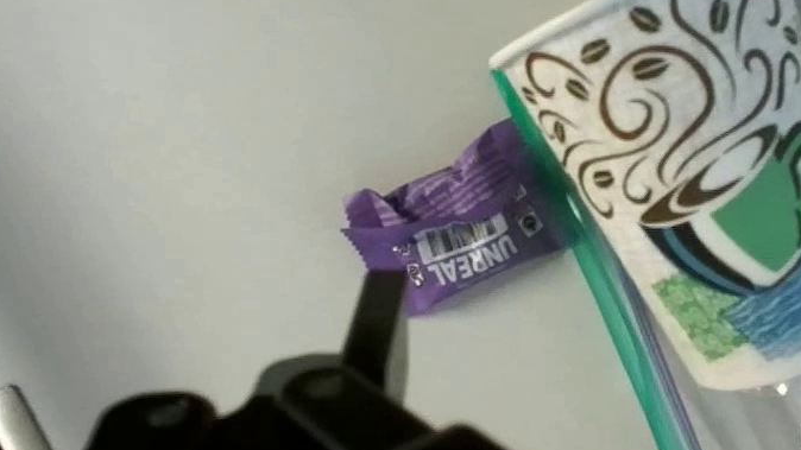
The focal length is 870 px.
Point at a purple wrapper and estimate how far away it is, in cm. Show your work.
Pixel: (455, 227)
Endpoints: (366, 266), (535, 183)
Apparent size = sqrt((535 - 366)^2 + (266 - 183)^2) = 188 px
Real size: about 6.6 cm
Distance from the camera = focal length * real size / apparent size = 870 * 6.6 / 188 = 30.5 cm
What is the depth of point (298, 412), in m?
0.110
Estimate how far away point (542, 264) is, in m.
0.306
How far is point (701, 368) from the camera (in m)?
0.253
